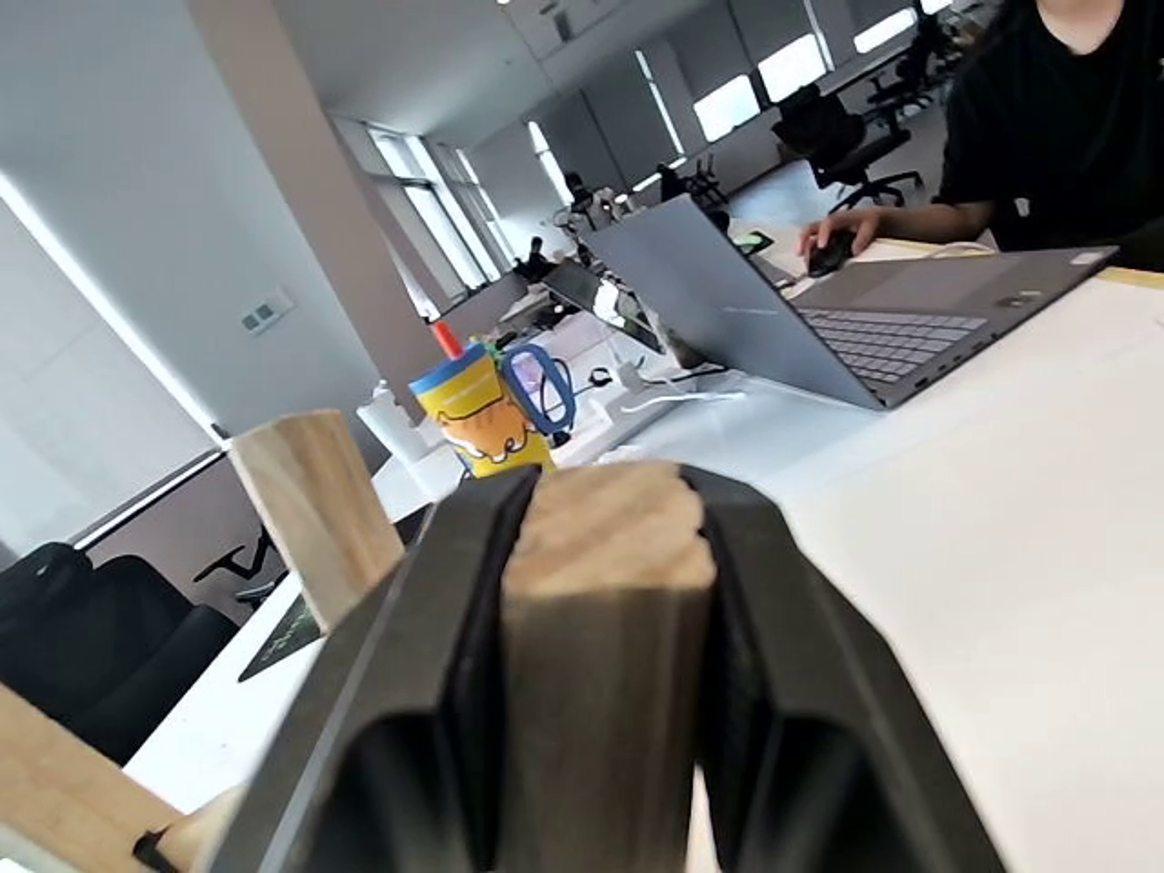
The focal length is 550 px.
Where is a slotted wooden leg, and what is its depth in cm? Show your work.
Pixel: (608, 577)
Edge pixels: (505, 667), (699, 669)
Size in the image = √((699 - 505)² + (669 - 667)²) = 194 px
Real size ≈ 2.3 cm
Distance from the camera = focal length · real size / size in the image = 550 · 2.3 / 194 = 6.5 cm
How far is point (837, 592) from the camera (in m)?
0.06
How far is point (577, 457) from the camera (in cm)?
66.1
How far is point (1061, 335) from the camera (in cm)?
39.7
